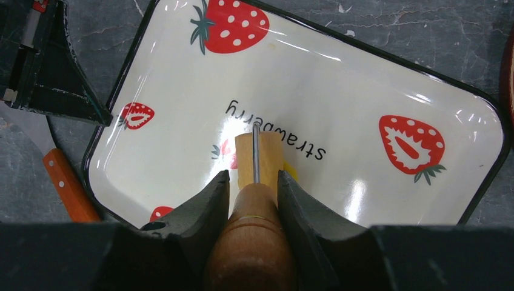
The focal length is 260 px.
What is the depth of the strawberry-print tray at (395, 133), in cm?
24.5
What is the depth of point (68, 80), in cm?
24.1
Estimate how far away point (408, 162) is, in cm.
23.2
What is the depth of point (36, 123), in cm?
32.6
